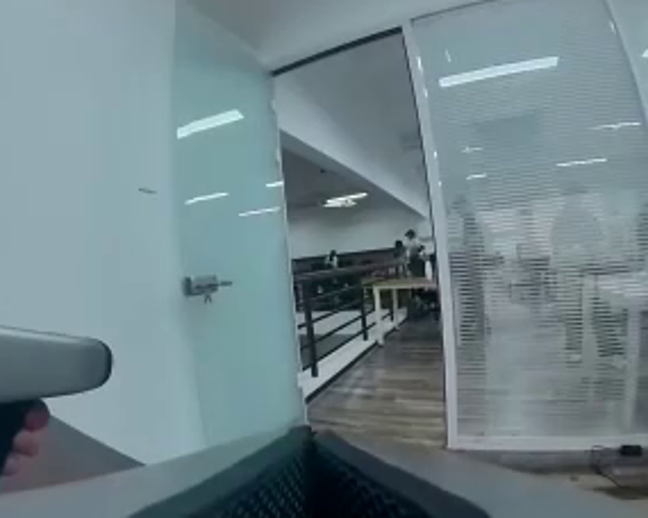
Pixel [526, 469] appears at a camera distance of 1537 millimeters.
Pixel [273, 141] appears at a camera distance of 2320 millimeters.
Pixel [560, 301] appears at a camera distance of 1649 millimeters.
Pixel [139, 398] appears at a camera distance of 1309 millimeters.
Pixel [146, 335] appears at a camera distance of 1379 millimeters.
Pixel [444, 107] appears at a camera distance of 1875 millimeters.
